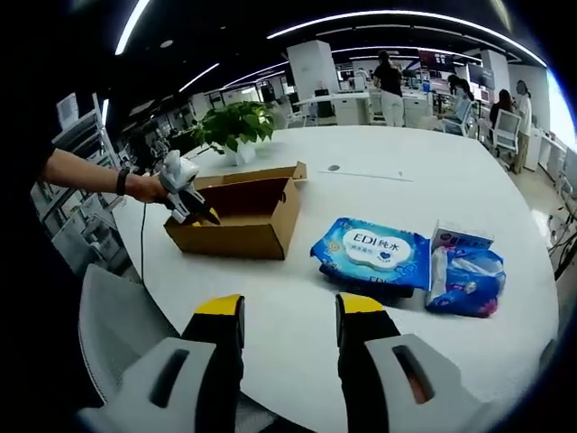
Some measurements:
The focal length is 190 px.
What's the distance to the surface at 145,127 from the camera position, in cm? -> about 415.6 cm
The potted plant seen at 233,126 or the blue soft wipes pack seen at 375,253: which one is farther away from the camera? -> the potted plant
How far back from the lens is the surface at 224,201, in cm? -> about 49.6 cm
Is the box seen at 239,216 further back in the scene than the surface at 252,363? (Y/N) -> Y
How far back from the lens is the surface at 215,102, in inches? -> about 199.6 in
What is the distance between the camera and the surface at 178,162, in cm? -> about 33.5 cm
